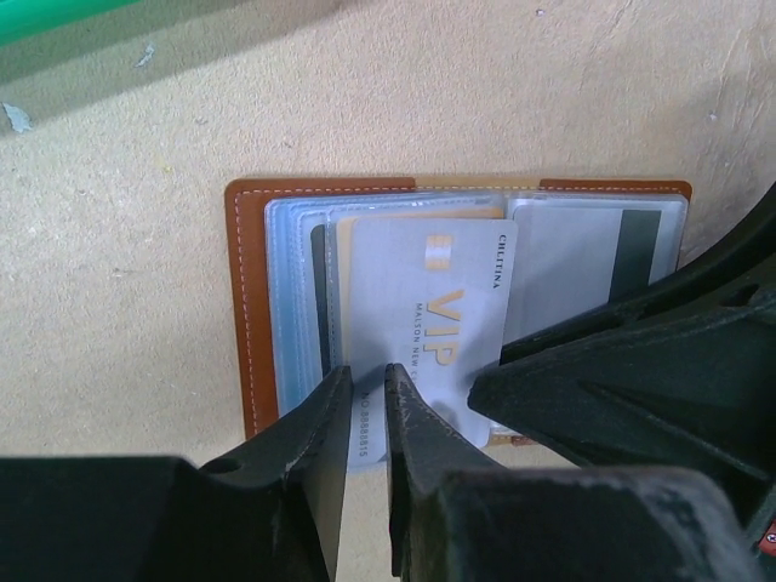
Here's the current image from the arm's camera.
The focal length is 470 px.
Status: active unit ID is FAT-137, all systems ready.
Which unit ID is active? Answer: The active unit ID is FAT-137.
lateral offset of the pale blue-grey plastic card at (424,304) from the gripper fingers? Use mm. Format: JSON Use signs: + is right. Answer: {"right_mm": 18}
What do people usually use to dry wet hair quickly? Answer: A hair dryer.
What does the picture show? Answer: Black gripper fingers are at a pale VIP card lying over an open brown card holder with clear sleeves, on a beige surface.
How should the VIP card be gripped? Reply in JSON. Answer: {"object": "VIP card", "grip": "pinch gently by the edges", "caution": "avoid bending the card or tearing the clear sleeves"}
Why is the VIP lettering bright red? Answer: It isn't red; it's gold.
